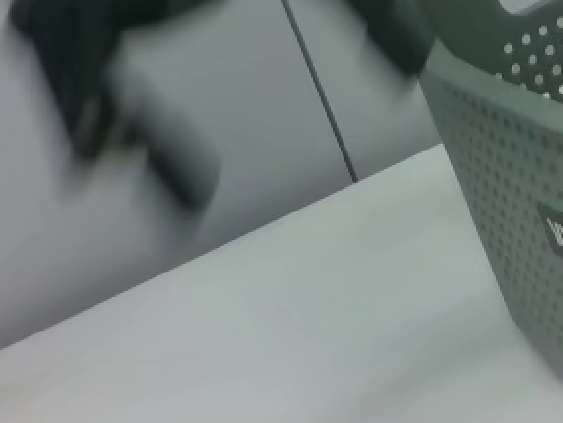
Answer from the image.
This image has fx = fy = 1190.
**What's the straight distance from the spot at pixel [71, 24] over to the spot at pixel [22, 349]? I need it in inches. Roughly is fine.**
17

**how about the spot at pixel [530, 197], is it farther than 20 inches from the camera**
No.

**What's the camera depth reading for the spot at pixel [22, 349]? I need it in inches. Roughly is fine.**
30

**I'm trying to figure out how much farther back the spot at pixel [199, 95] is than the spot at pixel [71, 24]. Any idea? I need it in inches. Roughly is fine.**
16

**Range to the spot at pixel [136, 315]? I need it in inches. Roughly is fine.**
29

